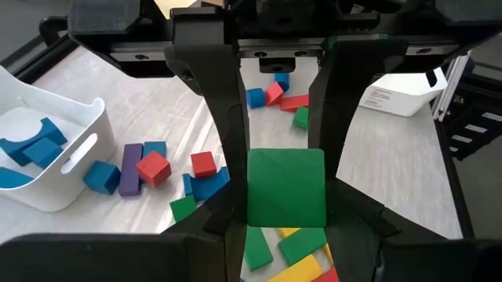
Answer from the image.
<question>To keep a napkin apart from the red block at 154,165, which side of the photo, left or right, should it be placed on?</question>
<answer>Right</answer>
<question>If someone pokes the right side of the green block at 286,193 from the camera's perspective, does it slide closer or farther with respect to the blue cube at 102,178?</question>
<answer>Closer</answer>
<question>Which appears later when sweeping across the photo from left to right, the red block at 154,165 or the green block at 286,193?</question>
<answer>The green block</answer>
<question>With one ping from a sonar on the camera, would it pick up the echo off the green block at 286,193 after the one off the blue cube at 102,178?</question>
<answer>No</answer>
<question>Pulled directly away from the camera, would the green block at 286,193 lead the way ahead of the red block at 154,165?</question>
<answer>No</answer>
